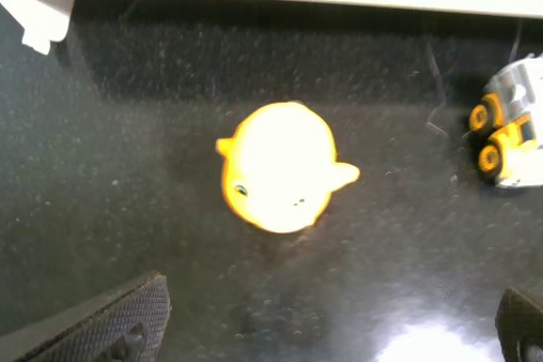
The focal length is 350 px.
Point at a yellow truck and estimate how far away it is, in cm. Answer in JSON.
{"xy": [522, 117], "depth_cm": 28.3}
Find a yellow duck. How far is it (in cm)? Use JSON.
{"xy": [282, 172], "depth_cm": 17.9}
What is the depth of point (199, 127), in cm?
31.6
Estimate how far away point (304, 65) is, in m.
0.347
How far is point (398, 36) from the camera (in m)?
0.368
